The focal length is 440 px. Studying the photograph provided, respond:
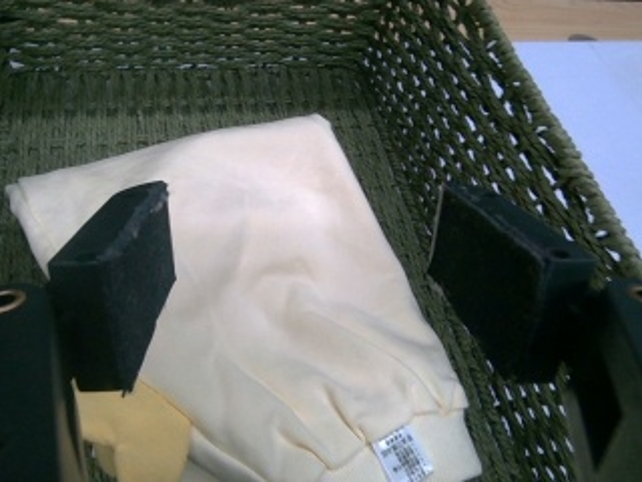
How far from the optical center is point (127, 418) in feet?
0.458

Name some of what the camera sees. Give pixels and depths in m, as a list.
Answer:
- small white printed label (404, 454): 0.177 m

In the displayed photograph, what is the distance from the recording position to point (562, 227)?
18.8 centimetres

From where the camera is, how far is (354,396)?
0.182m

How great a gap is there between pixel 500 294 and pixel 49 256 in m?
0.169

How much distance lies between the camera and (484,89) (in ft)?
0.727

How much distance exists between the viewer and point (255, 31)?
11.42 inches

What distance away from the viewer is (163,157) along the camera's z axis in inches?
8.30

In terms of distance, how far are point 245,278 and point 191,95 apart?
16.1 centimetres

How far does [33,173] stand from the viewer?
240 mm

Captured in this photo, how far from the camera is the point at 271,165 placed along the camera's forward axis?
229 millimetres

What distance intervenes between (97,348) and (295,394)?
110 millimetres

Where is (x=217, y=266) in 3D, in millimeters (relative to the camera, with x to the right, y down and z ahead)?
(-47, 11, 194)

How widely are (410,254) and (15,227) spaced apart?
0.230 metres

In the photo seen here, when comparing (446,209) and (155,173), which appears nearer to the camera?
(446,209)

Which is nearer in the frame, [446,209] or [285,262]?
[446,209]

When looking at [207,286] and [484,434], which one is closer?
[207,286]

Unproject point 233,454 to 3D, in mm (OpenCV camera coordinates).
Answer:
(-31, 75, 151)
